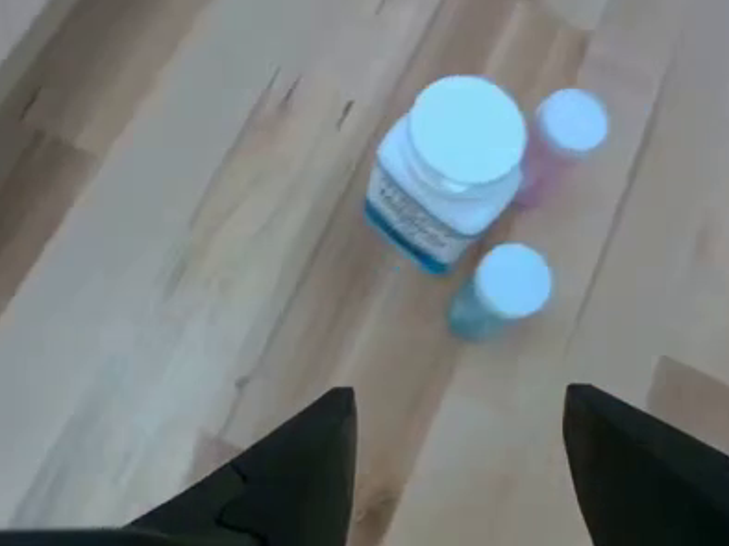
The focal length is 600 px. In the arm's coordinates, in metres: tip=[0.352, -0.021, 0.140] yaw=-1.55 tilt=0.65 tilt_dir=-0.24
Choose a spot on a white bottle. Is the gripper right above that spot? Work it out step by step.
White bottle: at (446, 176)
Spot straight below the gripper: (363, 450)
Gap right in the image ≈ 0.014 m
Gap up in the image ≈ 0.080 m
Image right, in the arm's axes = (cos(yaw), sin(yaw)) = (cos(-1.55), sin(-1.55)) = (0.021, -1.000)
Image up, in the arm's axes = (-sin(yaw), cos(yaw)) = (1.000, 0.021)
Move = gap right * image right + gap up * image up = 0.014 * (0.021, -1.000) + 0.080 * (1.000, 0.021) = (0.080, -0.012) m
Goal = tip + move = (0.352, -0.021) + (0.080, -0.012) = (0.432, -0.033) m
Length of the move = sqrt(0.080^2 + (-0.012)^2) = 0.081 m
Lined up (within 0.02 m)? 0.081 >= 0.02, so no
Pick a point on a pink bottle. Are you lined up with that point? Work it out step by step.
Pink bottle: at (570, 126)
Spot straight below the gripper: (363, 450)
Gap right in the image ≈ 0.068 m
Gap up in the image ≈ 0.117 m
Image right, in the arm's axes = (cos(yaw), sin(yaw)) = (cos(-1.55), sin(-1.55)) = (0.021, -1.000)
Image up, in the arm's axes = (-sin(yaw), cos(yaw)) = (1.000, 0.021)
Move = gap right * image right + gap up * image up = 0.068 * (0.021, -1.000) + 0.117 * (1.000, 0.021) = (0.118, -0.066) m
Goal = tip + move = (0.352, -0.021) + (0.118, -0.066) = (0.470, -0.087) m
Length of the move = sqrt(0.118^2 + (-0.066)^2) = 0.135 m
Lined up (within 0.02 m)? 0.135 >= 0.02, so no
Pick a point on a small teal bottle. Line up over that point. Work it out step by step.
Small teal bottle: at (504, 293)
Spot straight below the gripper: (363, 450)
Gap right in the image ≈ 0.040 m
Gap up in the image ≈ 0.050 m
Image right, in the arm's axes = (cos(yaw), sin(yaw)) = (cos(-1.55), sin(-1.55)) = (0.021, -1.000)
Image up, in the arm's axes = (-sin(yaw), cos(yaw)) = (1.000, 0.021)
Move = gap right * image right + gap up * image up = 0.040 * (0.021, -1.000) + 0.050 * (1.000, 0.021) = (0.051, -0.039) m
Goal = tip + move = (0.352, -0.021) + (0.051, -0.039) = (0.403, -0.060) m
Length of the move = sqrt(0.051^2 + (-0.039)^2) = 0.064 m
Lined up already (within 0.02 m)? 0.064 >= 0.02, so no
